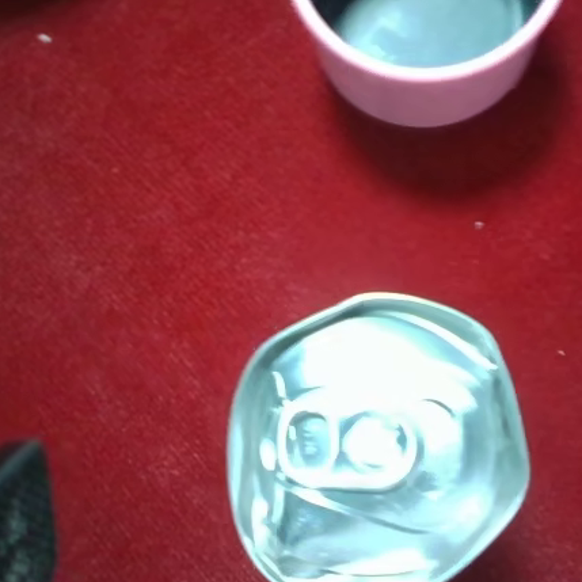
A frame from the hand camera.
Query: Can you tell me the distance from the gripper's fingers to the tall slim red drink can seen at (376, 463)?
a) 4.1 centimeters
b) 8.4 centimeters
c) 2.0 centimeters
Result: c
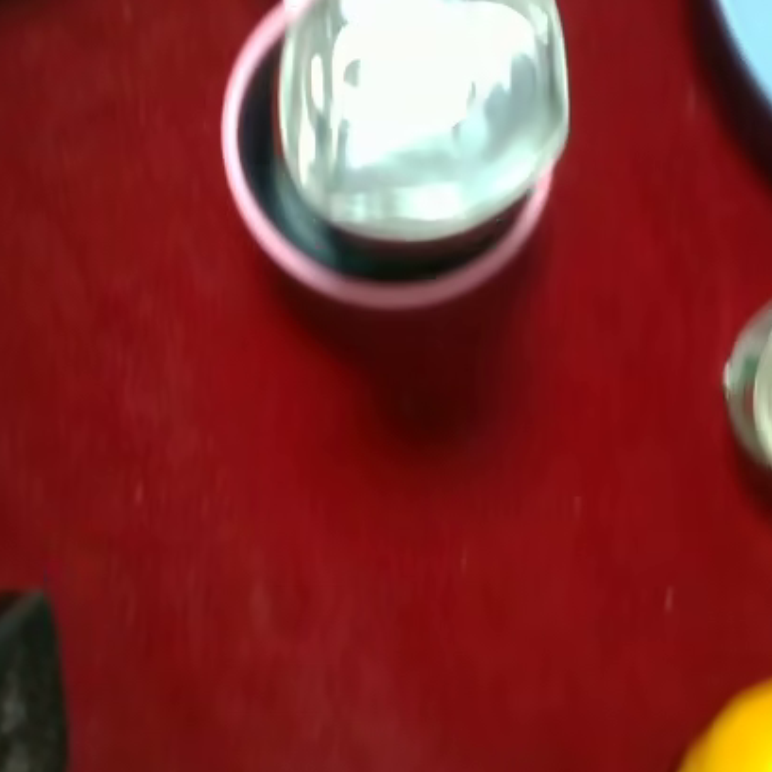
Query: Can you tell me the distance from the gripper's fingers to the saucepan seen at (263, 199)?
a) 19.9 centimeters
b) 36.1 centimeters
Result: a
